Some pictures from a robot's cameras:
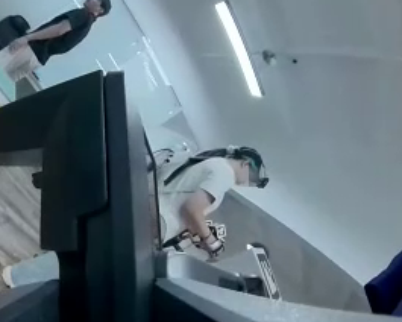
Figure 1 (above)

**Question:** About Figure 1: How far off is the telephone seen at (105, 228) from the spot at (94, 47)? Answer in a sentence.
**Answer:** I'd say 3.49 m.

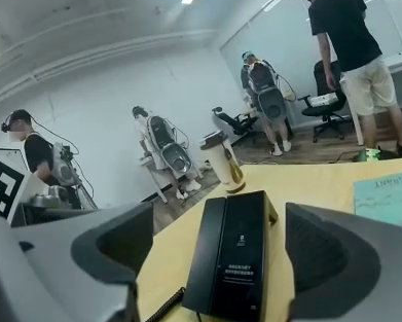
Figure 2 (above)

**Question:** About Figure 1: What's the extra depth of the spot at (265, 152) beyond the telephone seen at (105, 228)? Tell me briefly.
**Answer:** 4.06 m, approximately.

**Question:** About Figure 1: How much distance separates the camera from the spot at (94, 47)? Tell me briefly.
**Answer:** Somewhere near 2.83 m.

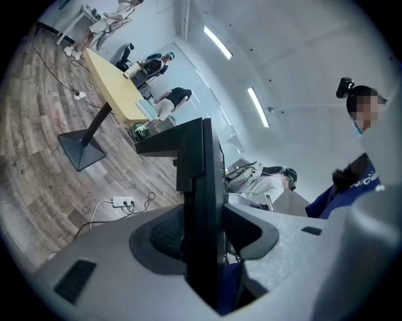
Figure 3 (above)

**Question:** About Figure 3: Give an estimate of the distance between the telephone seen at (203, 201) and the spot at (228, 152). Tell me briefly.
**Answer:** Just about 3.94 m.

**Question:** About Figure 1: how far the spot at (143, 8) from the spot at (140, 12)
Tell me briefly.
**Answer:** Roughly 0.09 m in a straight line.

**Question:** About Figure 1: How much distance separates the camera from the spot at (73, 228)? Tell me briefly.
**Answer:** Roughly 0.08 m from the viewpoint.

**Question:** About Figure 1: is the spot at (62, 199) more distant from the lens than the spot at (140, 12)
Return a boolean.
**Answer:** false

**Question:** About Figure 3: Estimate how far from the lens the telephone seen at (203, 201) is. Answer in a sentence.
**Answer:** It's about 0.09 m away.

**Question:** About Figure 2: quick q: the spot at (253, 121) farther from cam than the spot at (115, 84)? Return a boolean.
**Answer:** true

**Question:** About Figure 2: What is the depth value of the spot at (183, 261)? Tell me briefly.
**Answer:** About 0.33 m from the camera.

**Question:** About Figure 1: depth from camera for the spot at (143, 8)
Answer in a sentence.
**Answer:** The depth is 3.05 m.

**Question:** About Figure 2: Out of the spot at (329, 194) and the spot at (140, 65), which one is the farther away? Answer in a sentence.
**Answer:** The spot at (140, 65) is the more distant one.

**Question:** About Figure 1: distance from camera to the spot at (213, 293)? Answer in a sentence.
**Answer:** I'd estimate 0.09 m.

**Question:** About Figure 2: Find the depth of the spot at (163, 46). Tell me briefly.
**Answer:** 2.83 m or so.

